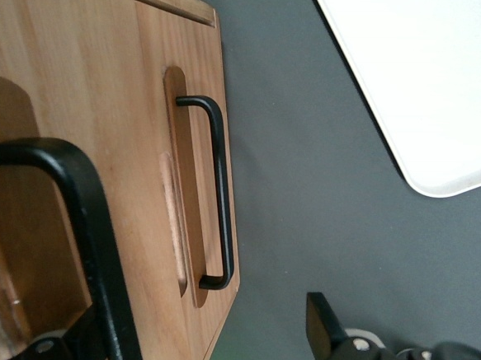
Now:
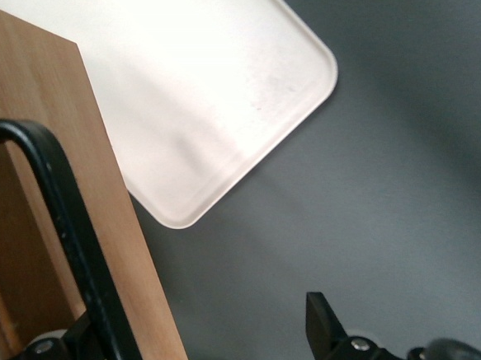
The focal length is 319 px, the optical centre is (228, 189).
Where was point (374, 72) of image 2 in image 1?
out of view
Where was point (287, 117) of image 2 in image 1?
out of view
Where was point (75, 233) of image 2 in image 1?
on the gripper
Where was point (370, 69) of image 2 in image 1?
out of view
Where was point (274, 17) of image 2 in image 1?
out of view
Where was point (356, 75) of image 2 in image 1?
out of view
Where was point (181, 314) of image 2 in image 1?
[374, 281]
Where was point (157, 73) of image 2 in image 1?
out of view
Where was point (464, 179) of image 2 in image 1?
out of view
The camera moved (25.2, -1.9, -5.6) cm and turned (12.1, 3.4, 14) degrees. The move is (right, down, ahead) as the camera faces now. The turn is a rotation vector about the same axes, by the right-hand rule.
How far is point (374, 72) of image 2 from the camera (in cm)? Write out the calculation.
In image 1: out of view, so can't triangulate
Depth by eye ≈ 32.7 cm
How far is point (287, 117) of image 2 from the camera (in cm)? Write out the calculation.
In image 1: out of view, so can't triangulate
Depth by eye ≈ 35.1 cm
